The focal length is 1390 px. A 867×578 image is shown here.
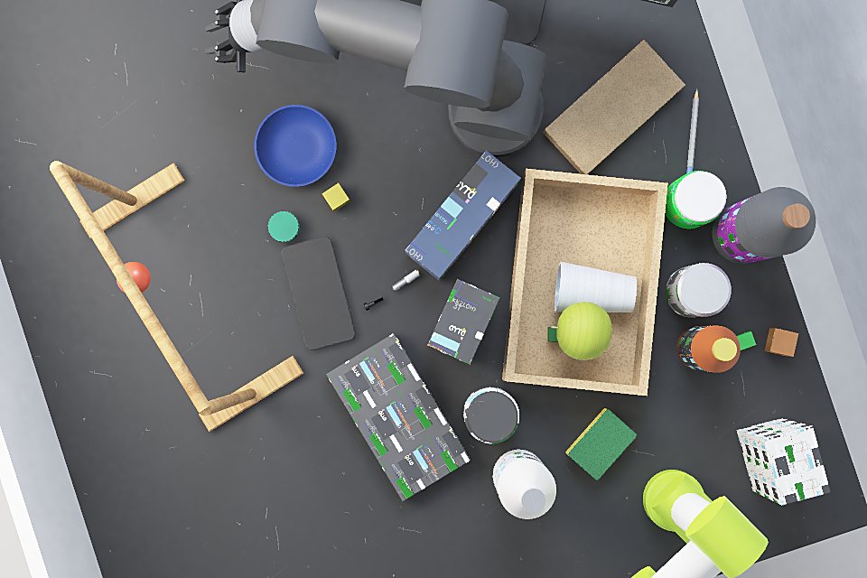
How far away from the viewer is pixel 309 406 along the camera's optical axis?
79.67 inches

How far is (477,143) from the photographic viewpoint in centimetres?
200.0

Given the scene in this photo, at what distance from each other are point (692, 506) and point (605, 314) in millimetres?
298

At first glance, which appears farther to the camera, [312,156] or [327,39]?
[312,156]

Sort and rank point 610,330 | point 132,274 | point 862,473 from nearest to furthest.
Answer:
1. point 132,274
2. point 610,330
3. point 862,473

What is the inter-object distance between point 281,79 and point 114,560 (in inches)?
29.09

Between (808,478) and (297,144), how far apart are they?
85.5cm

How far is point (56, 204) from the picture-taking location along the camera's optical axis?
2.033m

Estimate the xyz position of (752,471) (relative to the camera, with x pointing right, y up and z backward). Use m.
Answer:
(0.454, -0.260, -1.984)

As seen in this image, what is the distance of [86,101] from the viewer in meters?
2.038

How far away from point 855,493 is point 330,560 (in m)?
0.767

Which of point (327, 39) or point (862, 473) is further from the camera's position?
point (862, 473)

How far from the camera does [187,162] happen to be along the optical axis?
203.5cm

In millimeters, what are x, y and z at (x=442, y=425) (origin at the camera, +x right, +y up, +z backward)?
(14, -195, -1990)

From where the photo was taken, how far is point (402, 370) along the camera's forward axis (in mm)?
1993

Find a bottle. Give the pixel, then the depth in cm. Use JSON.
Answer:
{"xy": [524, 484], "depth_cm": 177.8}

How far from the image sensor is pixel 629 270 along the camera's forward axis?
2.026 metres

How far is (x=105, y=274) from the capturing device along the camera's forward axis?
6.660 feet

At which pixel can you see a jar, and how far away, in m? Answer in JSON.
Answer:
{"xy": [694, 200], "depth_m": 1.927}
